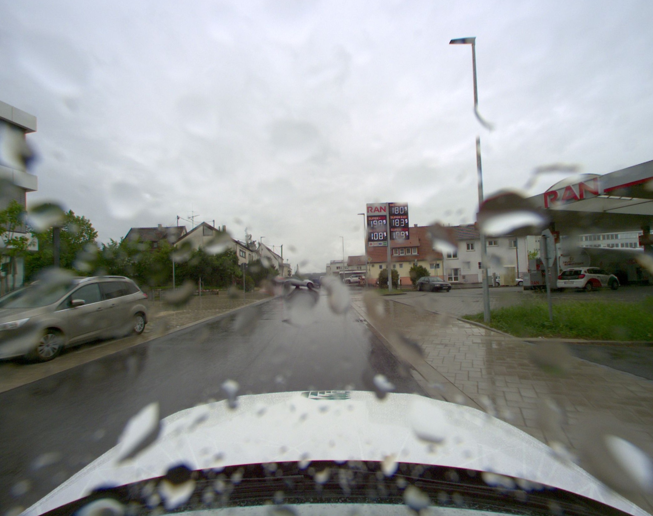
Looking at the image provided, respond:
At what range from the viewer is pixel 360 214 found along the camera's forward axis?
105 ft

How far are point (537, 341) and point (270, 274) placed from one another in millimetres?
43767

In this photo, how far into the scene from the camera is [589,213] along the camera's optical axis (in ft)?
61.2

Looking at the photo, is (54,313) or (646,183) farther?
(646,183)

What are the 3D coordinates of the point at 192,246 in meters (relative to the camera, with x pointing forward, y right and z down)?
(42.68, -18.99, -1.56)

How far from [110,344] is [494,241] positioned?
50048 mm

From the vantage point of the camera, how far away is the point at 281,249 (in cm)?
7211

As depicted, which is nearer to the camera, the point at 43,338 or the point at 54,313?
the point at 43,338

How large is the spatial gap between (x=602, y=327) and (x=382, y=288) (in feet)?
67.4

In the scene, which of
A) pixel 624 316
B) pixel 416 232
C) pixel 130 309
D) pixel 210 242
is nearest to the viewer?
pixel 624 316

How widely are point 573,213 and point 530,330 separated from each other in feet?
50.8

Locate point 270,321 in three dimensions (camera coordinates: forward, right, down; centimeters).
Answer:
(1101, -206, 230)

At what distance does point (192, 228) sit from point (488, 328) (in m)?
42.4

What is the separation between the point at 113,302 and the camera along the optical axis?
24.8ft

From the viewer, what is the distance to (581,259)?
81.7 ft

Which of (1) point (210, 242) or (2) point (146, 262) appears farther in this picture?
(1) point (210, 242)

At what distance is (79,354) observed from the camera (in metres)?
6.26

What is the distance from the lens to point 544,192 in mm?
17018

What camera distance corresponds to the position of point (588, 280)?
59.0 feet

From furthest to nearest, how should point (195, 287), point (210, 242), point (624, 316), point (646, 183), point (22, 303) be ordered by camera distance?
point (210, 242), point (195, 287), point (646, 183), point (624, 316), point (22, 303)

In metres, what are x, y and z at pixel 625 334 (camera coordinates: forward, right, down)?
(6.39, 6.24, 1.58)

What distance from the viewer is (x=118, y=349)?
21.9ft

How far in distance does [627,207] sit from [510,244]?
93.1 ft
